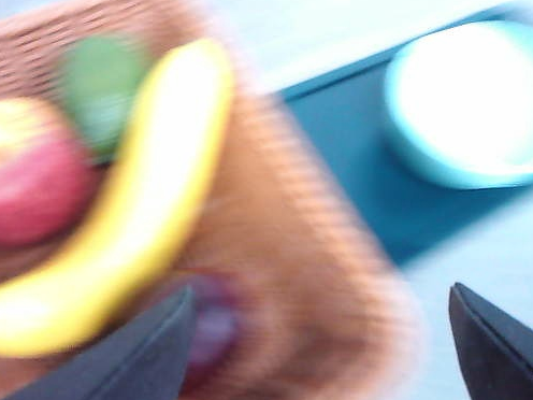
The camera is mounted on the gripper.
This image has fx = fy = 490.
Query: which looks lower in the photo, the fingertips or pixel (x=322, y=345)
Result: Pixel (x=322, y=345)
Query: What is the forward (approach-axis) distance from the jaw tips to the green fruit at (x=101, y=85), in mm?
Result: 171 mm
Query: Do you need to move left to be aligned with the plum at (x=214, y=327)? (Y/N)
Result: Y
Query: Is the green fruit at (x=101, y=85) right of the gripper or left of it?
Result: Left
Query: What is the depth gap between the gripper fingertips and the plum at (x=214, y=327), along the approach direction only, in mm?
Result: 76 mm
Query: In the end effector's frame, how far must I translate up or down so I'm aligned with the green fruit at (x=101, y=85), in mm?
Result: Up: 26 mm
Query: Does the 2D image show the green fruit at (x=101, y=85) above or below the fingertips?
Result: Above
